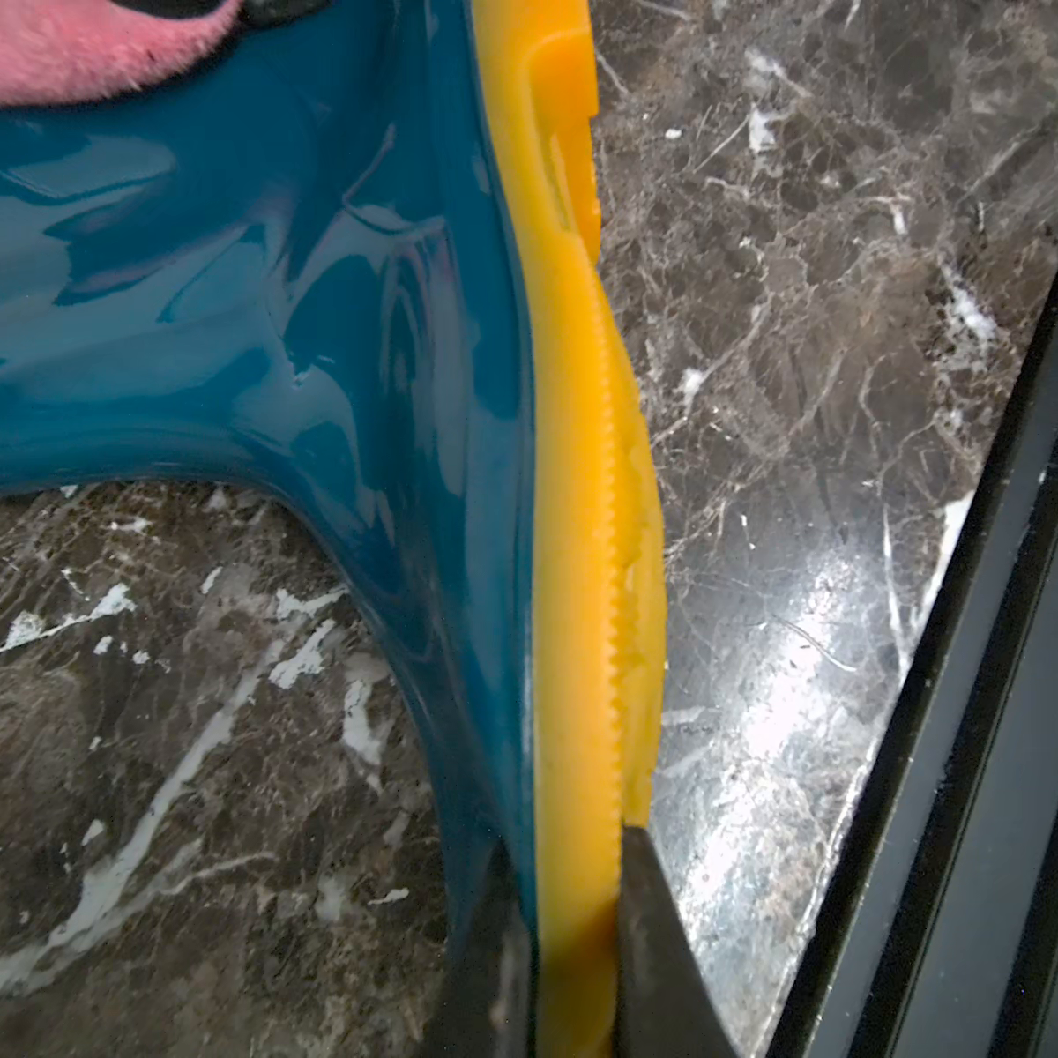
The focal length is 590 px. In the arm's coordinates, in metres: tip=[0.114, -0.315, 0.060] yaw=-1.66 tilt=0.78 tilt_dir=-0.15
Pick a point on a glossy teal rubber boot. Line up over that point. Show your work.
Glossy teal rubber boot: pixel (257, 277)
Where the gripper would land: (564, 861)
Gap right in the image ≈ -0.082 m
Gap up in the image ≈ 0.132 m
Image right, in the arm's axes = (cos(yaw), sin(yaw)) = (cos(-1.66), sin(-1.66)) = (-0.089, -0.996)
Image up, in the arm's axes = (-sin(yaw), cos(yaw)) = (0.996, -0.089)
Move = gap right · image right + gap up · image up = -0.082 · (-0.089, -0.996) + 0.132 · (0.996, -0.089) = (0.139, 0.070) m
Target = tip + move = (0.114, -0.315) + (0.139, 0.070) = (0.253, -0.245) m
Distance to move = √(0.139² + 0.070²) = 0.156 m
Already lined up (within 0.02 m)? 0.156 ≥ 0.02, so no
